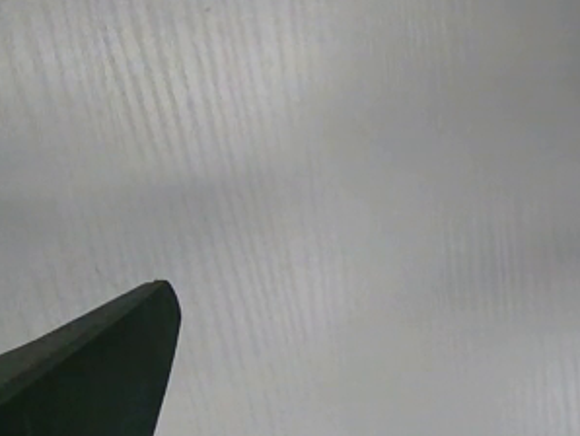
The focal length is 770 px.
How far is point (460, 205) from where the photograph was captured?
28.8 centimetres

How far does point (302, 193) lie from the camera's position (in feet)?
0.851

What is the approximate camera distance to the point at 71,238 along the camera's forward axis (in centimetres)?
23.2

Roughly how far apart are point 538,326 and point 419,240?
0.077 m

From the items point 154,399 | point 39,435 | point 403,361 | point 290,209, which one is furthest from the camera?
point 403,361

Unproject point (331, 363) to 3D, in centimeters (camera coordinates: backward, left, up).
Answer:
(-27.5, -1.3, -5.3)

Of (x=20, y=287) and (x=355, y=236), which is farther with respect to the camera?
(x=355, y=236)

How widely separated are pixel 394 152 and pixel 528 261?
82mm

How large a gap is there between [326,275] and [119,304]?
141 millimetres

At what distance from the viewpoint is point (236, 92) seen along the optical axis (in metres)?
0.245

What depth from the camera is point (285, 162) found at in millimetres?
255

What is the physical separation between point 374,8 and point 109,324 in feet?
0.565

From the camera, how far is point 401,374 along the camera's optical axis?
0.290m

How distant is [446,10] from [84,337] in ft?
0.658

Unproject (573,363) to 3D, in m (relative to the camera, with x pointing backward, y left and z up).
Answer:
(-0.329, -0.126, -0.066)

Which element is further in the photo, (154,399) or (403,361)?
(403,361)

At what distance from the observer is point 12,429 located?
0.093m

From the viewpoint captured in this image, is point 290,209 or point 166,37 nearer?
point 166,37

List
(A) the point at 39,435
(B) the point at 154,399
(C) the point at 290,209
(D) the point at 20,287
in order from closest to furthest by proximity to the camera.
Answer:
1. (A) the point at 39,435
2. (B) the point at 154,399
3. (D) the point at 20,287
4. (C) the point at 290,209

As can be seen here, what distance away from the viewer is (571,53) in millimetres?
297

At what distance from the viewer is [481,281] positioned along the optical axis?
0.978 feet

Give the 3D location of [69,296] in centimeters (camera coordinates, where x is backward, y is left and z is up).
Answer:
(-23.5, 6.7, -2.4)

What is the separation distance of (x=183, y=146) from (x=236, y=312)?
58 millimetres
